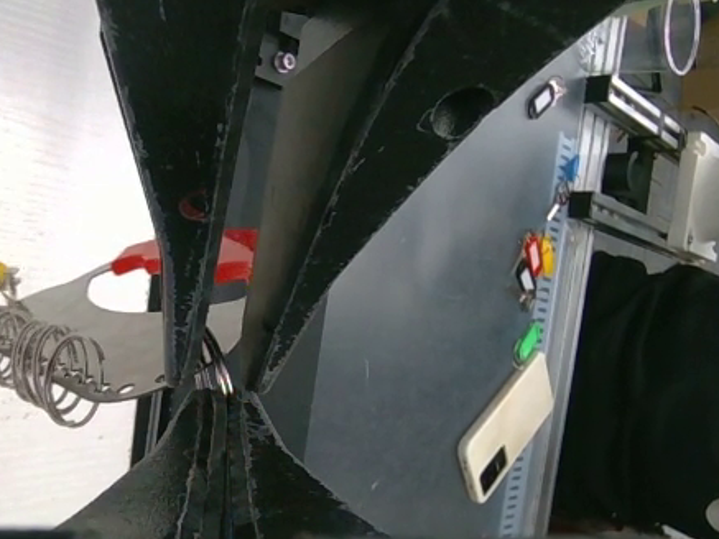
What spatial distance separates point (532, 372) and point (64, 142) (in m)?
0.560

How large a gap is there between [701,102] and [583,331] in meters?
2.690

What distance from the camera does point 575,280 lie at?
2.797ft

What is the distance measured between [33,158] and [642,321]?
0.854 meters

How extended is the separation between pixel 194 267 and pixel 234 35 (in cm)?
4.3

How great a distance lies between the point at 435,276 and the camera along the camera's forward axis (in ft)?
2.091

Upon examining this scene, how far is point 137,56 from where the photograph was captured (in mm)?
88

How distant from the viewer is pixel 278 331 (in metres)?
0.131

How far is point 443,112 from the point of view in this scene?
0.335ft

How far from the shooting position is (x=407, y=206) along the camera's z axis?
597 mm

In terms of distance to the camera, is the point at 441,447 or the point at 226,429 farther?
the point at 441,447

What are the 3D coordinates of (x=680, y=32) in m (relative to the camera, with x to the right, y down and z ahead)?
(0.304, -0.228, 0.766)

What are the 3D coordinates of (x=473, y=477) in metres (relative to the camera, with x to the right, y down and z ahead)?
(0.106, 0.201, 0.703)

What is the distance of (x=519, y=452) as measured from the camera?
769 mm

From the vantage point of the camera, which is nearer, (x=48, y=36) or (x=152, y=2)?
(x=152, y=2)

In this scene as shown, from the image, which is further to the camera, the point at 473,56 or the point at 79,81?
the point at 79,81

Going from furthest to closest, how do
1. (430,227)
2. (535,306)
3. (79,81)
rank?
(535,306)
(430,227)
(79,81)

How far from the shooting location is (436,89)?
0.097m

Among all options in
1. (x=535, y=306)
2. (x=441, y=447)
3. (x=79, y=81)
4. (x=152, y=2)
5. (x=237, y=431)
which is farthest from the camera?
(x=535, y=306)

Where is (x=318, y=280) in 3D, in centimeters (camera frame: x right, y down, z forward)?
(-0.8, 0.2, 12.4)

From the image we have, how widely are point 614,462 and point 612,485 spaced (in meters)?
0.033

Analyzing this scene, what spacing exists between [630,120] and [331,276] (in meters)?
0.848

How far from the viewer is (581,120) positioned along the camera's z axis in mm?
828
